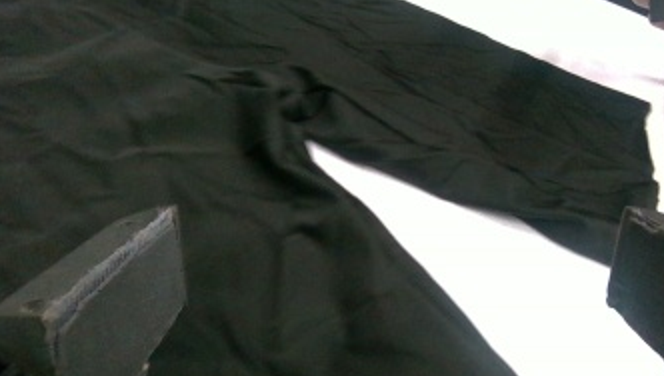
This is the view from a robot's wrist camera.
### Between the spot at pixel [265, 367] and the spot at pixel [525, 339], which is at greater depth? Tell me briefly.
I'd go with the spot at pixel [525, 339].

### Say the depth of the spot at pixel [35, 191]. Tell me briefly.
It's 18.8 cm away.

### Checking: how far is the spot at pixel [619, 359] from the spot at pixel [35, 191]? Tell me briefly.
About 26.2 cm apart.

### How far is the spot at pixel [619, 359] from me, looking through this camera? Tell me briefly.
Around 18.3 cm.

### What is the direct line distance between the spot at pixel [15, 199] and the spot at pixel [401, 287]? Tell me briefly.
16.4 cm

